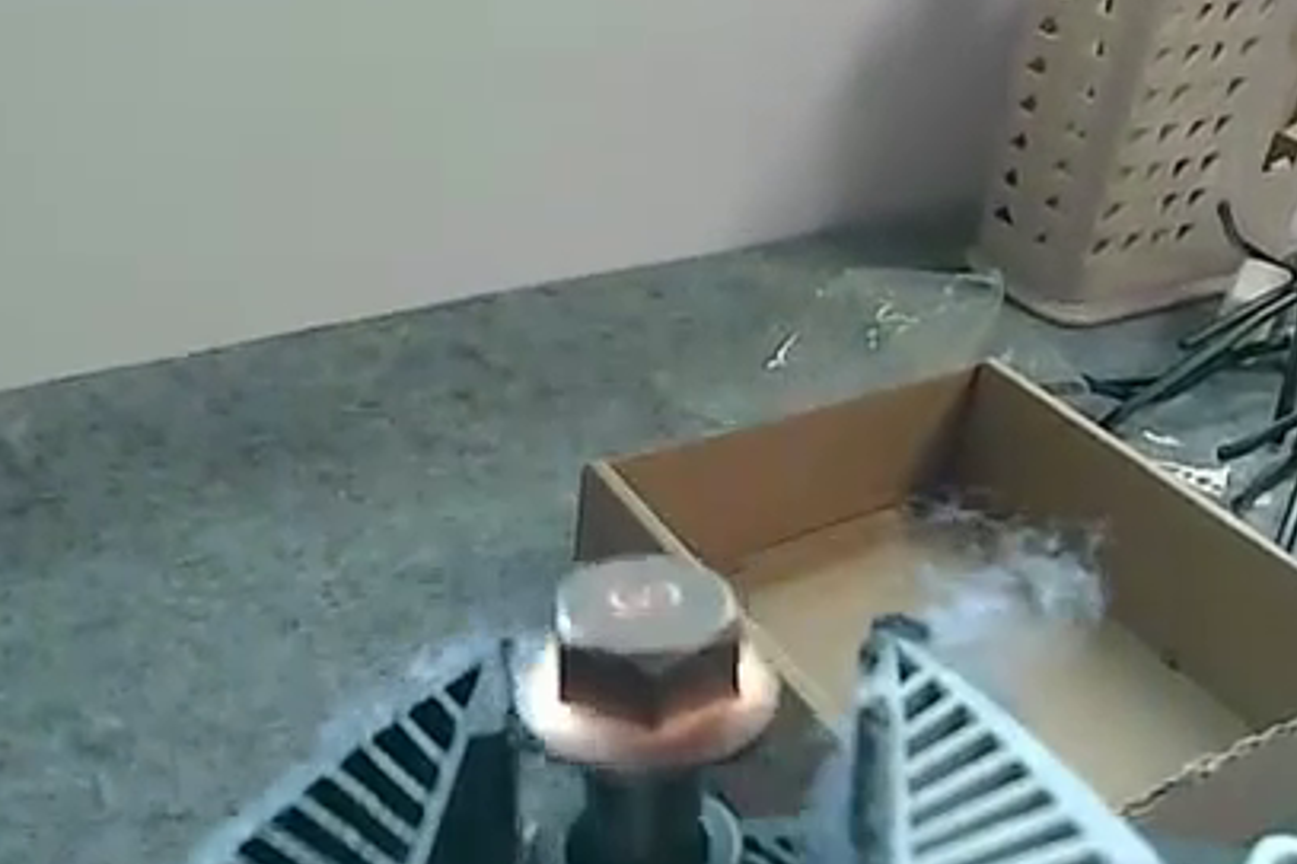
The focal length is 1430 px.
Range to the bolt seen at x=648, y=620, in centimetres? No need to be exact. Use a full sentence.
From the lens, the bolt seen at x=648, y=620 is about 12 cm away.
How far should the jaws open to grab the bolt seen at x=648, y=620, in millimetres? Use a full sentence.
From the image, the width of the bolt seen at x=648, y=620 is estimated at 14 mm.
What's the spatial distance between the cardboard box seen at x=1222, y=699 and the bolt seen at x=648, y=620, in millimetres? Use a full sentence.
The distance of the cardboard box seen at x=1222, y=699 from the bolt seen at x=648, y=620 is about 338 mm.
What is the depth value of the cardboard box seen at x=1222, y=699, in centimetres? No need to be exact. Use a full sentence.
The camera is separated from the cardboard box seen at x=1222, y=699 by 40 cm.
